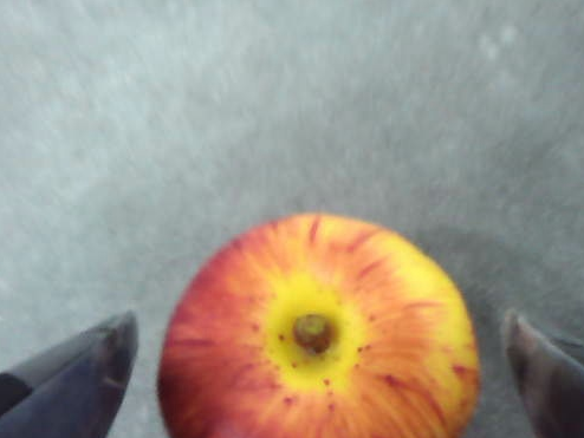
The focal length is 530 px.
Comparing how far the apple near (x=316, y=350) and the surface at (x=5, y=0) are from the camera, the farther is the surface at (x=5, y=0).
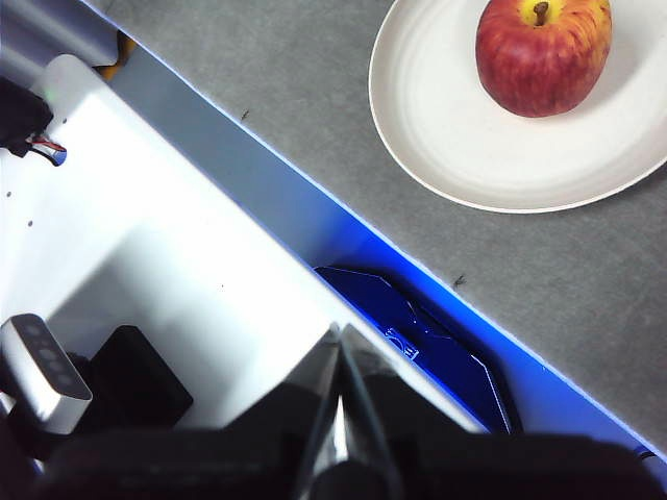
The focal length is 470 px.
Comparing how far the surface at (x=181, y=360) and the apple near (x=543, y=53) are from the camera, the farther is the surface at (x=181, y=360).
